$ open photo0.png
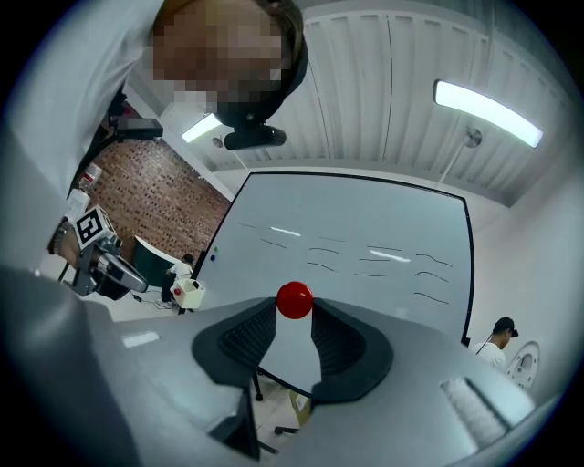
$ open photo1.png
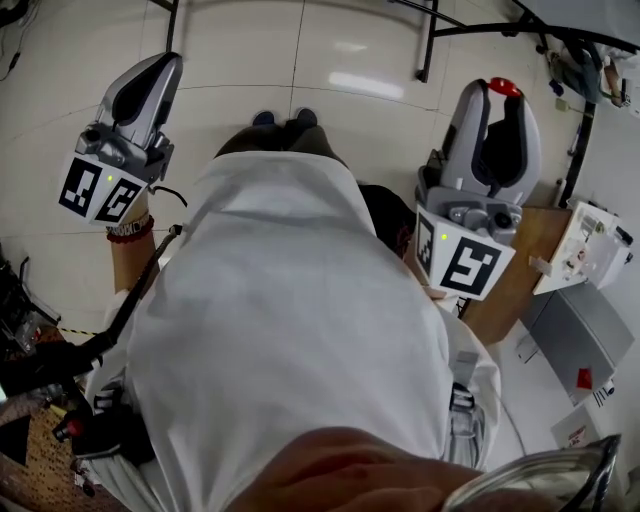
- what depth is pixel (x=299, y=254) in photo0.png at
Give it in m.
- Approximately 0.52 m.
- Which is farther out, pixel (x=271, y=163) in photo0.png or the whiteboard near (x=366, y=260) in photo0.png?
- It's pixel (x=271, y=163) in photo0.png.
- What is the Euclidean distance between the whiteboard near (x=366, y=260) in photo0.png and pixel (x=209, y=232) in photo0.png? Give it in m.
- It's about 3.75 m.
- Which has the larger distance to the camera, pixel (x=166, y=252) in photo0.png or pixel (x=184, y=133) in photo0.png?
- Pixel (x=166, y=252) in photo0.png sits farther back.
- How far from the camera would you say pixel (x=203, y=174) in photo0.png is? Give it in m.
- It's 2.83 m away.
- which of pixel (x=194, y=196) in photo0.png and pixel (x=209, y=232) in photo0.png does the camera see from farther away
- Pixel (x=209, y=232) in photo0.png sits farther back.
